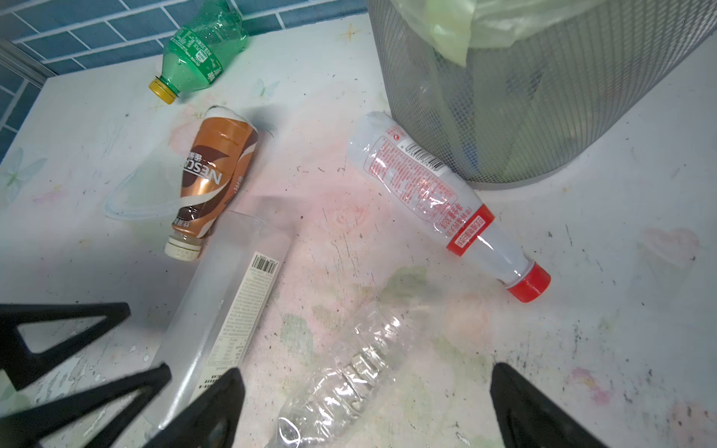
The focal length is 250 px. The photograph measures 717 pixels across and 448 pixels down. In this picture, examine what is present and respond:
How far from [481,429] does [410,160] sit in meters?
0.212

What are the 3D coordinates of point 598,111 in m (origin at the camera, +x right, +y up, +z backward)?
(0.156, 0.077, -0.168)

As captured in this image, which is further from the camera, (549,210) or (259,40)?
(259,40)

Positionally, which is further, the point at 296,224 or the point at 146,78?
the point at 146,78

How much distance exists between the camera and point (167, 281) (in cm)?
30.4

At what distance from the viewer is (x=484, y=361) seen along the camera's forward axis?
0.212 m

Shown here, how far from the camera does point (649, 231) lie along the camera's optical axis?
217 mm

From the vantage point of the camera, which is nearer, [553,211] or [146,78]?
[553,211]

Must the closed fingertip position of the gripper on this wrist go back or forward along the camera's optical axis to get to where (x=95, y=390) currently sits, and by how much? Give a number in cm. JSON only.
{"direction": "forward", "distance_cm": 3.7}

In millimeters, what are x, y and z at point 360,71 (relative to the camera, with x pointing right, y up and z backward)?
(-6, 207, -343)

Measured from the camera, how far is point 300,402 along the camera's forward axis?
0.757 ft

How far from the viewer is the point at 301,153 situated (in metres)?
0.320

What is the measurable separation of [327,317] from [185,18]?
541 millimetres

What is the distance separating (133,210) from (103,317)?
0.198 metres

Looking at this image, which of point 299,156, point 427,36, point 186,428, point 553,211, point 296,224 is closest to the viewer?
point 186,428

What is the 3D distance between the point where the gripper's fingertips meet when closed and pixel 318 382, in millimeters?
162

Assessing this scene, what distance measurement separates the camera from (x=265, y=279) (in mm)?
244

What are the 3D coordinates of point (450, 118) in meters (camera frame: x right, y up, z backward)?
(0.065, 0.081, -0.189)

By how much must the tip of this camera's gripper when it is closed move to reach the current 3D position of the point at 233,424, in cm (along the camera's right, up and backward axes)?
(-4.4, -1.0, 0.8)

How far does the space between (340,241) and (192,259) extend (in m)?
0.174

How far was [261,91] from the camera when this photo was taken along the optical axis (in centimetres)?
37.2

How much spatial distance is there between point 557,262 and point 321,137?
0.283 meters

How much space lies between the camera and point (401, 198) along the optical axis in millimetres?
227

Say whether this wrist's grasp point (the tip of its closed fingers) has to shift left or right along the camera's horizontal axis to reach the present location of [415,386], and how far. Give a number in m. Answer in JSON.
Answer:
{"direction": "right", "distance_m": 0.044}

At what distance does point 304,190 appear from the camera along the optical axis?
0.302m

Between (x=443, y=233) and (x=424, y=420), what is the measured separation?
14.6 centimetres

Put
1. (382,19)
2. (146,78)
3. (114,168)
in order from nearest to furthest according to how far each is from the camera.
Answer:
(382,19)
(114,168)
(146,78)
